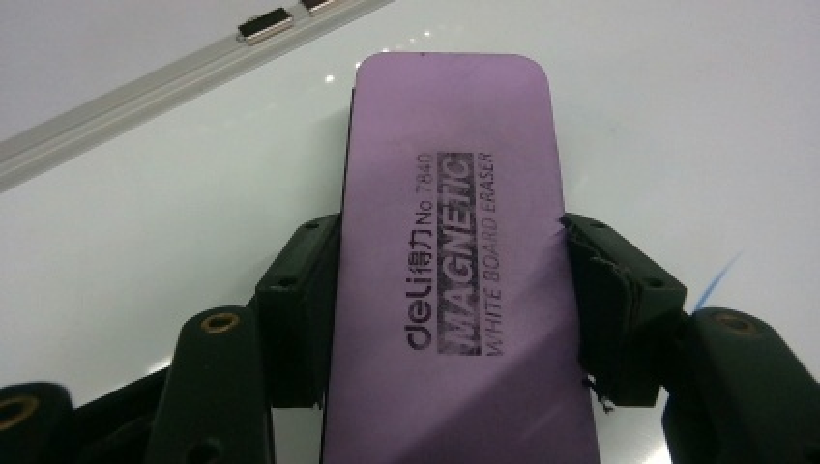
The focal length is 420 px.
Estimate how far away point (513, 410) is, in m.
0.074
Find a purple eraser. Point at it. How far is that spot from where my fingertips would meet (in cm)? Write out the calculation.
Where the fingertips would meet: at (445, 260), depth ≈ 11.4 cm
Purple eraser: at (457, 391), depth ≈ 7.5 cm
Ahead = object depth − fingertip depth = 7.5 − 11.4 = -3.9 cm
Right of the fingertips ≈ -0.1 cm
Down from the fingertips ≈ 2.1 cm
Total distance = √(ahead² + right² + down²) = √((-3.9)² + (-0.1)² + 2.1²) = 4.4 cm
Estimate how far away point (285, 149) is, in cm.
13.5
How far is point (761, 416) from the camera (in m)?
0.047
